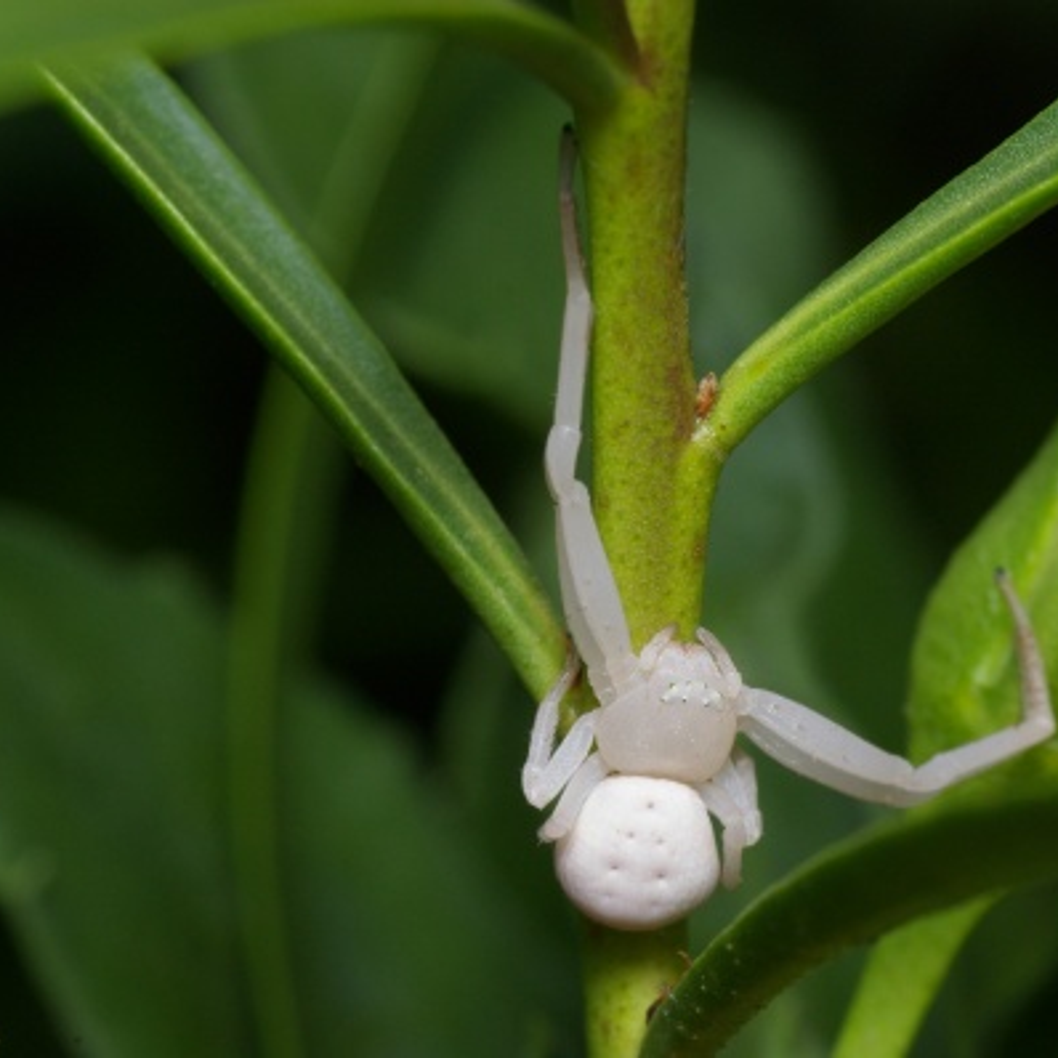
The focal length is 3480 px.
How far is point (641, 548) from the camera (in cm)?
9.0
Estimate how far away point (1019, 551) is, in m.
0.10
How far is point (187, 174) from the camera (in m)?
0.09
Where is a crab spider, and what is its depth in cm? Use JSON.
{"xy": [687, 711], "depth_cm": 10.5}
